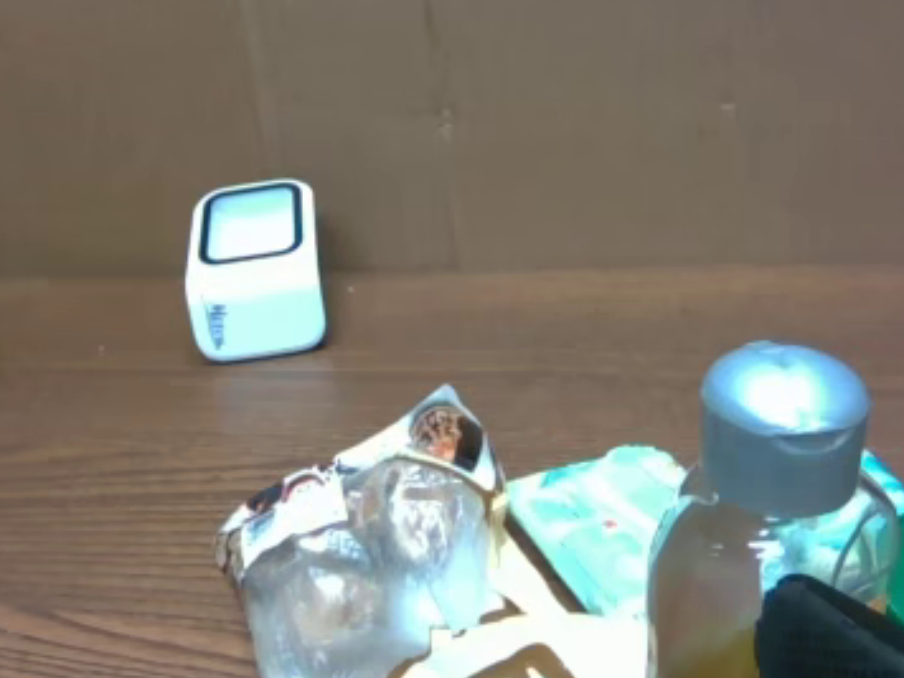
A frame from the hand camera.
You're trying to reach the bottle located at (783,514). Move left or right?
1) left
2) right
2

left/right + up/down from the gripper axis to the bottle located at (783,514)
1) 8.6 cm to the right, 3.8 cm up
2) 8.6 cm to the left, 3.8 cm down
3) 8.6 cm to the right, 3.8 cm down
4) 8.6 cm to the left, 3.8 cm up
3

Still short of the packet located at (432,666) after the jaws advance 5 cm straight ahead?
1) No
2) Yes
2

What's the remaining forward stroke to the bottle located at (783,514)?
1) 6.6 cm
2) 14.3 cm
1

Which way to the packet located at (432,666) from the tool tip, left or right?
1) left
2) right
2

